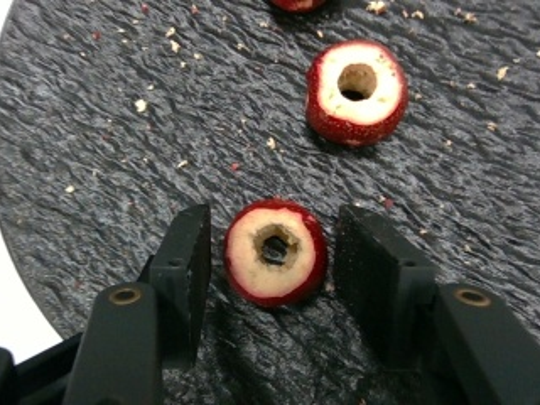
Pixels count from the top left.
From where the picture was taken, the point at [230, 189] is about 0.125 m away.
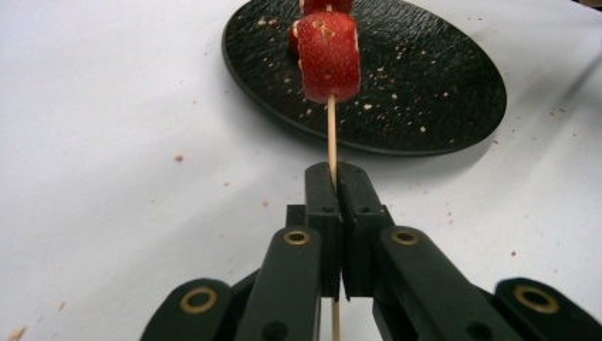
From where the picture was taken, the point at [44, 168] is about 0.158 m away.
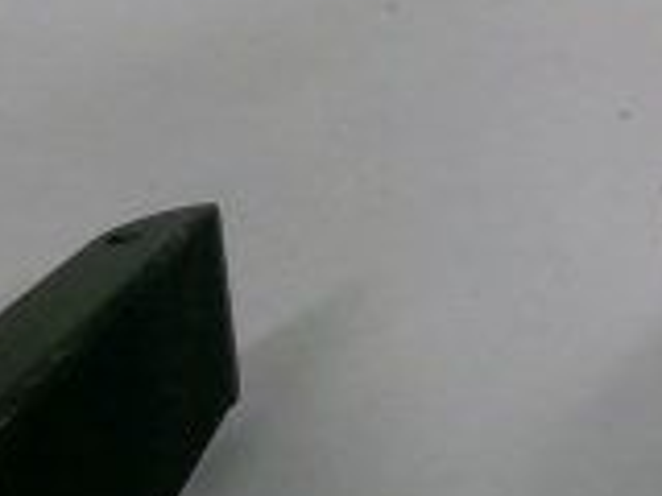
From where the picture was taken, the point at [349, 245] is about 0.122 m away.
